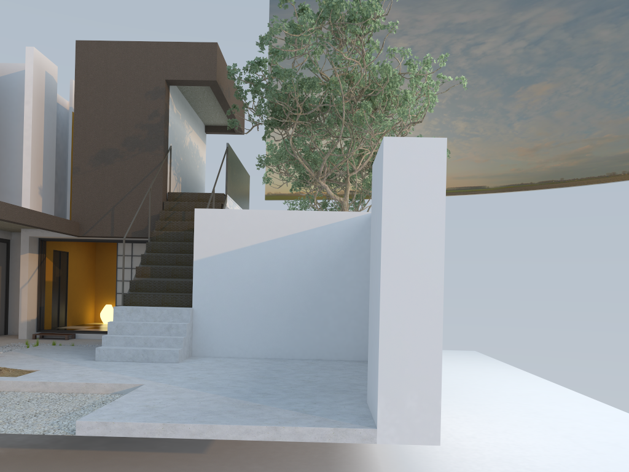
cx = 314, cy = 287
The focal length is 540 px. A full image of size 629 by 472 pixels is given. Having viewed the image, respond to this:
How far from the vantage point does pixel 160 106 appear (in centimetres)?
1040

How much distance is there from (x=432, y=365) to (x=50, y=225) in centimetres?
770

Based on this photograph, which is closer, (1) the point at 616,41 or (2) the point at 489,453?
(2) the point at 489,453

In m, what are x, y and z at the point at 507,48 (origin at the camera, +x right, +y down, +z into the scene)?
(7.05, -8.70, 19.79)

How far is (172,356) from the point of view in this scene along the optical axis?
7.47m

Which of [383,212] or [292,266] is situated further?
[292,266]

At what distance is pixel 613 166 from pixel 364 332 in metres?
13.7

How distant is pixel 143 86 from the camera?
10.4 meters

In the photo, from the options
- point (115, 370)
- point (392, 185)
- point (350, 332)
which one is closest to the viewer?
point (392, 185)

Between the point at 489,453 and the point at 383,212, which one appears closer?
the point at 383,212

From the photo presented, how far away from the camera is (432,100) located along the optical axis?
8.80m

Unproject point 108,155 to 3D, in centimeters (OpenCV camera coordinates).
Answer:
(-396, -252, 1041)

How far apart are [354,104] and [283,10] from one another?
15.5 m

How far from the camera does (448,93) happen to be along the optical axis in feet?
68.2

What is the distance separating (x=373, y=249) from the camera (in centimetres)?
485

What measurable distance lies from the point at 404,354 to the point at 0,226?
9324mm

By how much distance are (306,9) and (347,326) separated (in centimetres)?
484

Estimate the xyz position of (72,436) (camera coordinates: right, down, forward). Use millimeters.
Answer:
(-2870, 1773, 6440)

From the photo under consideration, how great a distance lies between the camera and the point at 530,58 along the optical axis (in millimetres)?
19337

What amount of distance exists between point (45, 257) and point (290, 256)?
6.11 metres

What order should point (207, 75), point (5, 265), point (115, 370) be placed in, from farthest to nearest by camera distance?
point (5, 265), point (207, 75), point (115, 370)

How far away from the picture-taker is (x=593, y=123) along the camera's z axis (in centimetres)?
1800

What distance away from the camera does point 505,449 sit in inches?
249
